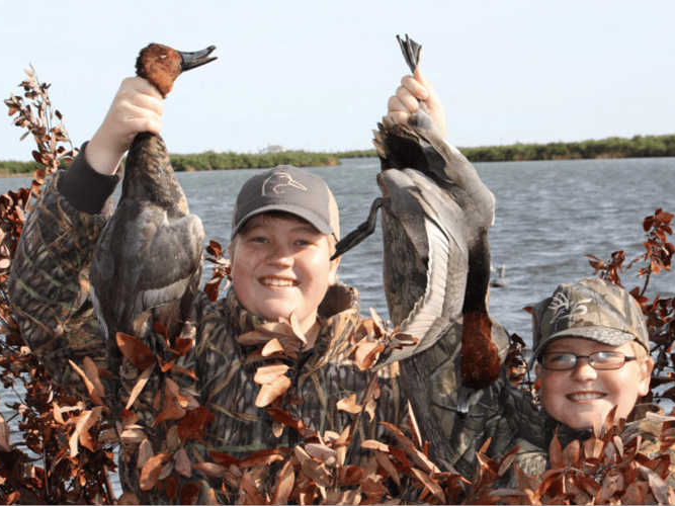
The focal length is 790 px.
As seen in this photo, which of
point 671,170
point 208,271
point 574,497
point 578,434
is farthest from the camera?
point 671,170

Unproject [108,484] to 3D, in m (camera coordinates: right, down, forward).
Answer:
(-1.18, 1.19, 4.07)

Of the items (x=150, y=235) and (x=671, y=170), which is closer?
(x=150, y=235)

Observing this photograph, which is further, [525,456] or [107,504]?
[107,504]

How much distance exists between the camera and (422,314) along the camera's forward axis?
2.23 metres

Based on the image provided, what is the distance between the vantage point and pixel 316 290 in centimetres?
254

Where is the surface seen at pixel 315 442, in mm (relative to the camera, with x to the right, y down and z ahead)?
(-61, 518, 2155)

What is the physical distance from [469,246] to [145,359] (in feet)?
3.34

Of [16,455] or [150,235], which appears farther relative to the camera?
[16,455]

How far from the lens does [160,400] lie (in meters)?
2.43

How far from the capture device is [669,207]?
119 feet

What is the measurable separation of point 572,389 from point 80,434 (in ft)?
5.01

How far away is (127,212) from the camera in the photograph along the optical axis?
2.37 metres

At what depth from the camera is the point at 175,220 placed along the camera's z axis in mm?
2423

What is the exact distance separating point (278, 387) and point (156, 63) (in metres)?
1.02

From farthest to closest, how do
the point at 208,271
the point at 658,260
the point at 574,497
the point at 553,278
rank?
1. the point at 553,278
2. the point at 208,271
3. the point at 658,260
4. the point at 574,497

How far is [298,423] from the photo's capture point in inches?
87.1

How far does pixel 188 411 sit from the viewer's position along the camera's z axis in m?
2.33

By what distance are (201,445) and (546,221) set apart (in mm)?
29646

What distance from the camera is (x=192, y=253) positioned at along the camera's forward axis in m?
2.38

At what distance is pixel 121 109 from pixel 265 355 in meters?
0.84

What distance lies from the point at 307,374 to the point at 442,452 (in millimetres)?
479

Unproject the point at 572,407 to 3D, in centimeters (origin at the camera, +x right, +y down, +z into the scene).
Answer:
(74, 49, 248)
